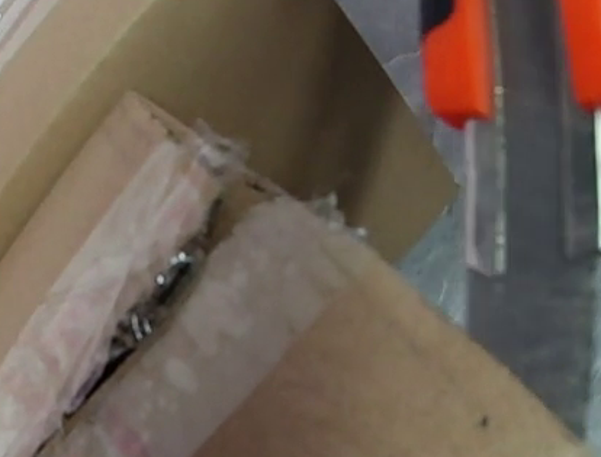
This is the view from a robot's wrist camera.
Could you tell me how far apart the orange-handled knife at pixel (513, 54) and the surface at (277, 122) really are?
A: 0.027 m
B: 0.071 m
C: 0.113 m
D: 0.044 m
C
I need to know which is nearer the camera, the orange-handled knife at pixel (513, 54) or the surface at (45, 206).
A: the surface at (45, 206)
B: the orange-handled knife at pixel (513, 54)
B
Compare the depth of the surface at (18, 81) and the surface at (417, 83). Which is farther?
A: the surface at (417, 83)
B: the surface at (18, 81)
A
